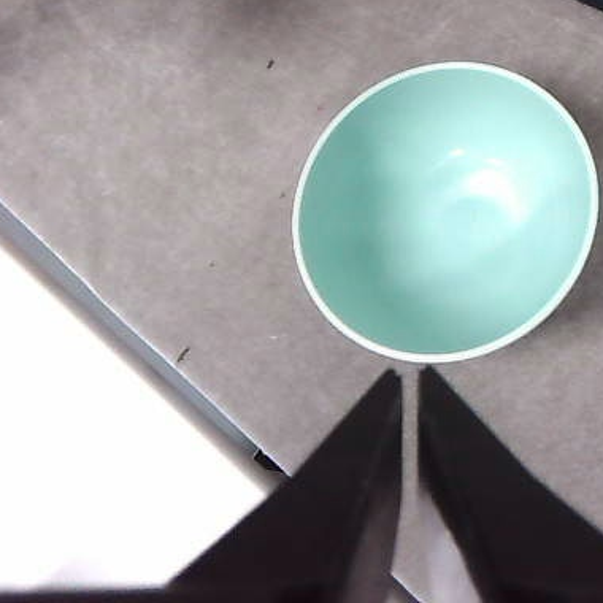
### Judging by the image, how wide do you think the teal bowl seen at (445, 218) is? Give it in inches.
Around 4.9 in, I'd say.

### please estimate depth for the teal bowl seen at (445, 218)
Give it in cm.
It's about 32.8 cm away.

